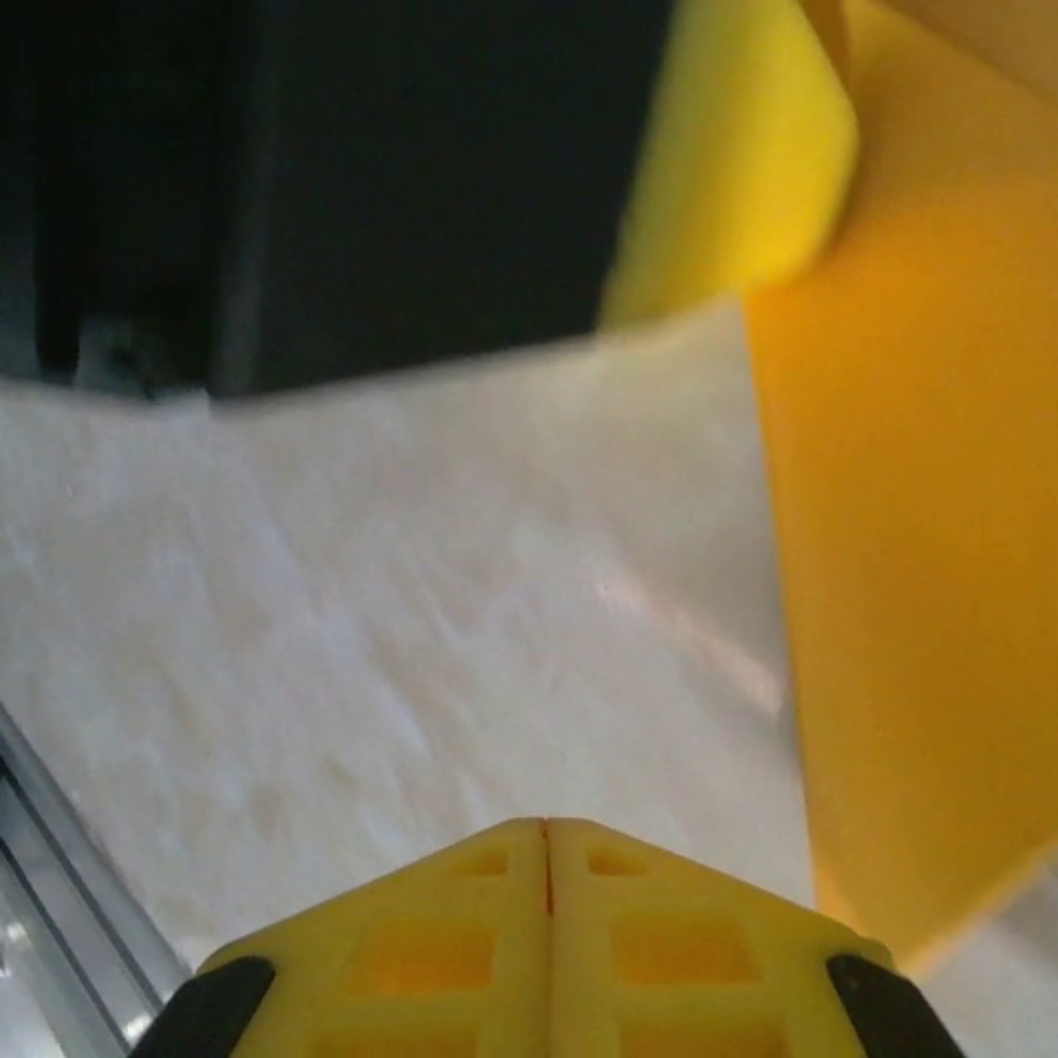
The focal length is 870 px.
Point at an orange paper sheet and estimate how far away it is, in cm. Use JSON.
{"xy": [1003, 380], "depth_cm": 9.2}
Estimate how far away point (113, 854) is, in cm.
23.7
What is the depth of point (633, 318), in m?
0.079
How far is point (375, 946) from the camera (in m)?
0.070
